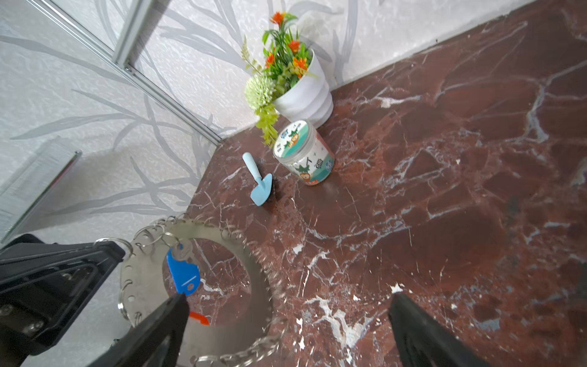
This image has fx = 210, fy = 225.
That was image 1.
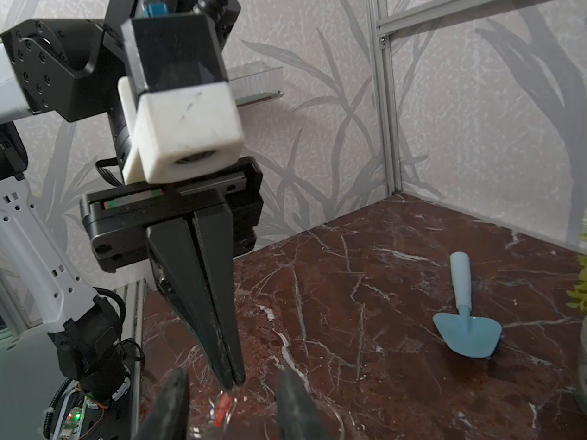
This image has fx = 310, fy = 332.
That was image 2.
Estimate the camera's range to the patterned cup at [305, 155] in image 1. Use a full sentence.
Relative to the camera, the patterned cup at [305, 155] in image 1 sits at a depth of 0.345 meters.

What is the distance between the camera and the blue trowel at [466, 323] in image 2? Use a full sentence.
The camera's distance to the blue trowel at [466, 323] in image 2 comes out to 0.491 meters.

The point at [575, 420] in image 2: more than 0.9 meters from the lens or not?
No.

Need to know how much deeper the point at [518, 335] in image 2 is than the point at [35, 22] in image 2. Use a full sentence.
The extra depth of the point at [518, 335] in image 2 over the point at [35, 22] in image 2 is 0.299 meters.

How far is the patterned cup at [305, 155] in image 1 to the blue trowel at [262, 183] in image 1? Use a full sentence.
The distance of the patterned cup at [305, 155] in image 1 from the blue trowel at [262, 183] in image 1 is about 0.187 meters.

